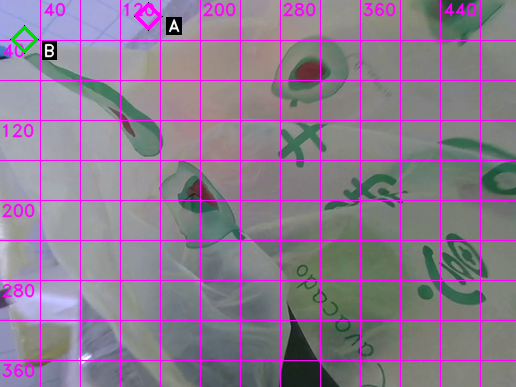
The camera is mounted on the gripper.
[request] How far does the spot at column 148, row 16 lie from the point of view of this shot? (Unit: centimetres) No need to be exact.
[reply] 57 cm
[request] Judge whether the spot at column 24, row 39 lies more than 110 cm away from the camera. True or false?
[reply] False
